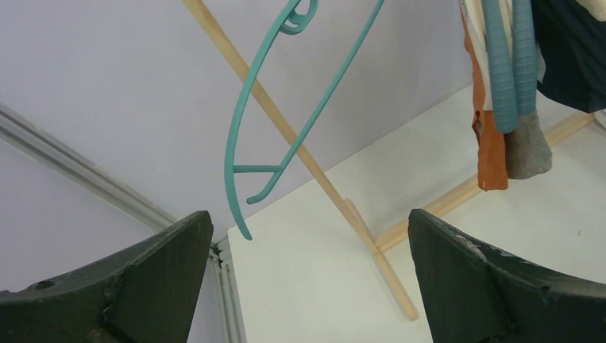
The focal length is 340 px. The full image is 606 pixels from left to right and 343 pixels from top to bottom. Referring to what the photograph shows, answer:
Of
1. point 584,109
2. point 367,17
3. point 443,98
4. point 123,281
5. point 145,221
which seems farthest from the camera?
point 443,98

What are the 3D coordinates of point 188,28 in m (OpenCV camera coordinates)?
(-0.178, -0.224, 0.540)

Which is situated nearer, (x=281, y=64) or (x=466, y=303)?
(x=466, y=303)

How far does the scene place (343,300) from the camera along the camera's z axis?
0.624 meters

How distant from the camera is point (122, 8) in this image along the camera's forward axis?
1.632 ft

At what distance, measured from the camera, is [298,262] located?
2.345 feet

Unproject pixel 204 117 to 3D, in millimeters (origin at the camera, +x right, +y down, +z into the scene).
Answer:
(-183, -100, 645)

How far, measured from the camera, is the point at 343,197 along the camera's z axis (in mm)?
757

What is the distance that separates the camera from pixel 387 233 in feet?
2.125

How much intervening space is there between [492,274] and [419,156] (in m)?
0.683

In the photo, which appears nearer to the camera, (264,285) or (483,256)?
(483,256)

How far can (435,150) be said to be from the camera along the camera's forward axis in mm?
718

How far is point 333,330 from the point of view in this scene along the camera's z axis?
0.600 meters

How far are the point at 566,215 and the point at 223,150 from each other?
24.42 inches

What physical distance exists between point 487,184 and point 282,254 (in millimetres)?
479

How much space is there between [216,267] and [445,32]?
0.729 meters

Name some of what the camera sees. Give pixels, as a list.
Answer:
- teal hanger (234,131)

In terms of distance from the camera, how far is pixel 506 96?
24.0 centimetres
